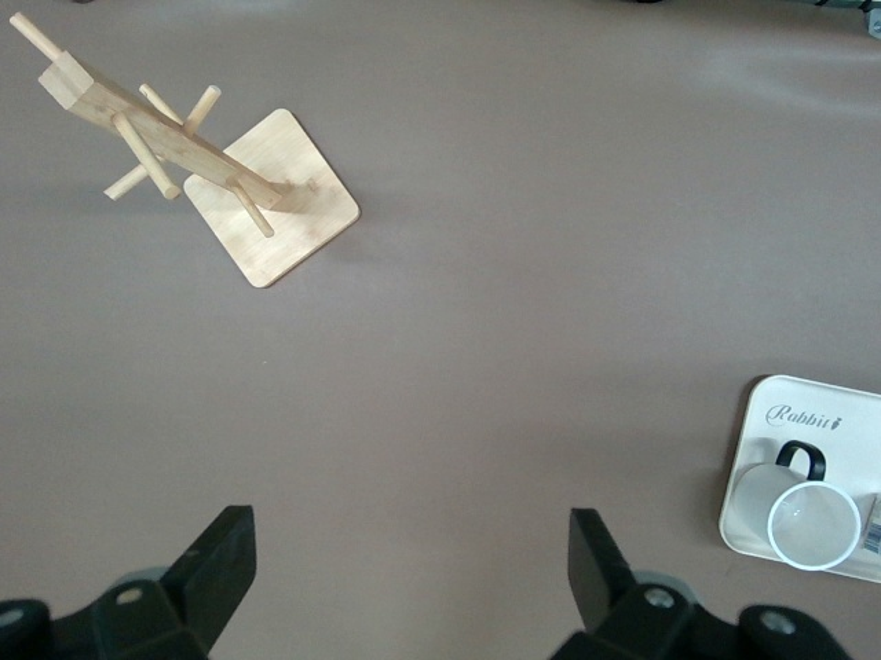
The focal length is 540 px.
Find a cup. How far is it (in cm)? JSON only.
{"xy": [808, 521], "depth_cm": 60.5}
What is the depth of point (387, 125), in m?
0.639
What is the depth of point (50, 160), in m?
0.658
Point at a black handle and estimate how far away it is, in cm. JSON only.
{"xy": [785, 459], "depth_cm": 61.9}
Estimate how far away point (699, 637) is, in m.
0.099
